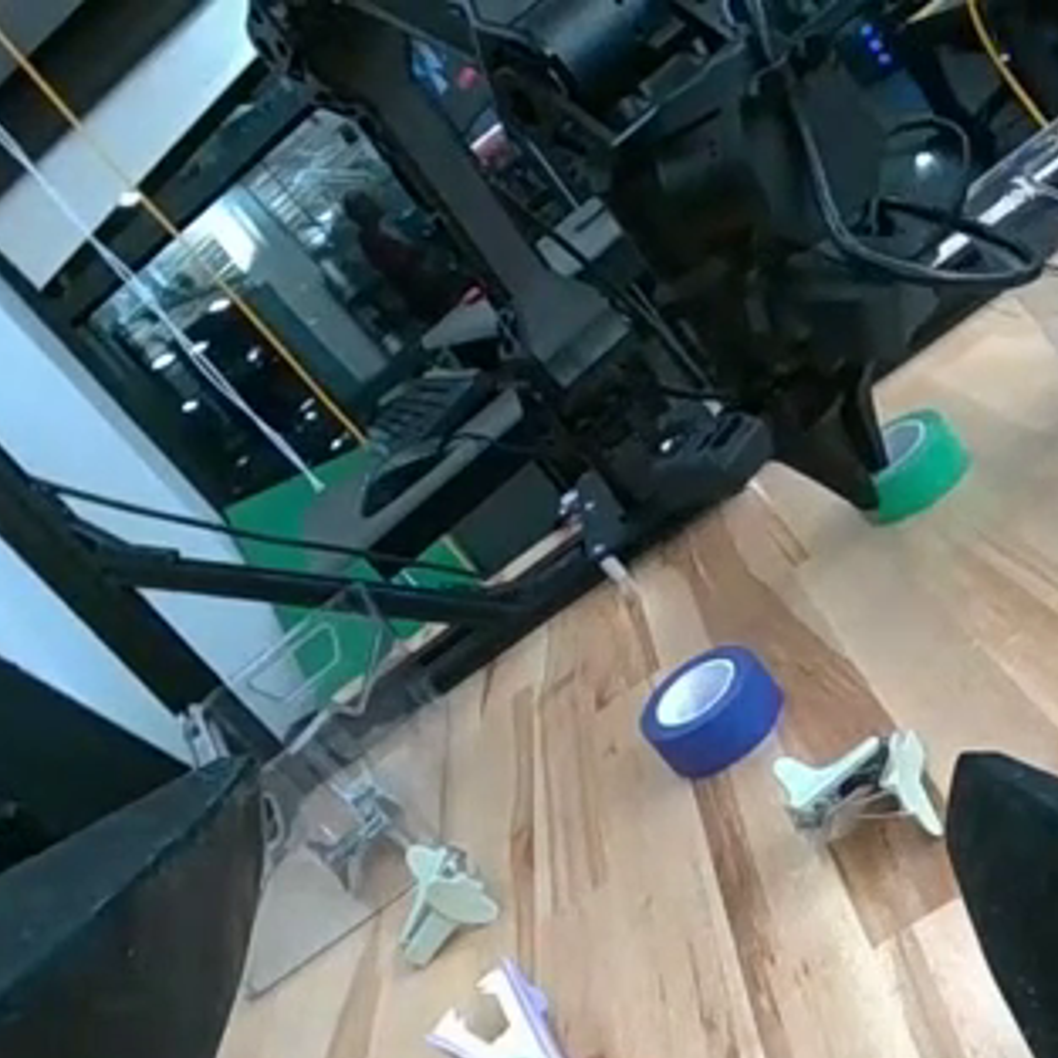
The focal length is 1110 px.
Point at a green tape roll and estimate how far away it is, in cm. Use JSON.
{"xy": [924, 471], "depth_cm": 54.6}
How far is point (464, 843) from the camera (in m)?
0.597
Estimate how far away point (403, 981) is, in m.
0.519
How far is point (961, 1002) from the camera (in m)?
0.307
